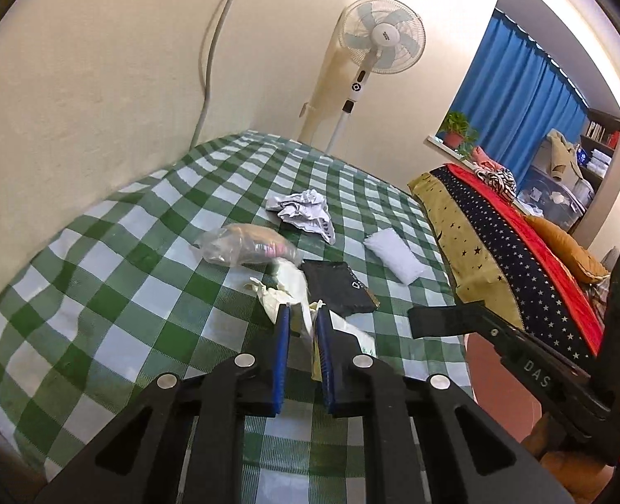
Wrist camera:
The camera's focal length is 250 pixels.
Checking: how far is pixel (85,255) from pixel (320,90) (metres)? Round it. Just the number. 1.55
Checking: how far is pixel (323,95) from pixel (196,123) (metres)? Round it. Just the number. 1.27
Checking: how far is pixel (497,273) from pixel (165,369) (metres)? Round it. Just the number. 0.66
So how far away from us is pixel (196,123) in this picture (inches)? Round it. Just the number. 14
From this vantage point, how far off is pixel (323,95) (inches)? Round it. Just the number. 53
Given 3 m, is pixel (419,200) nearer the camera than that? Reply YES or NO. YES
